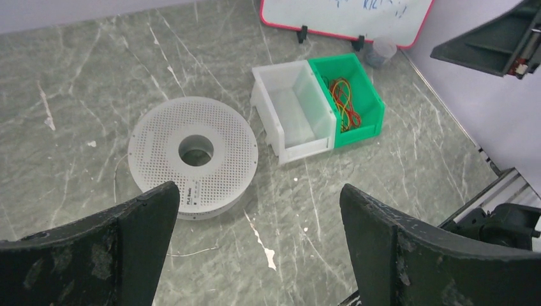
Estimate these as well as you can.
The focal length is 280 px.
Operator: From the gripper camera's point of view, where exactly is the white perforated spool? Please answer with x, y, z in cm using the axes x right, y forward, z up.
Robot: [-8.6, 42.3, -4.4]
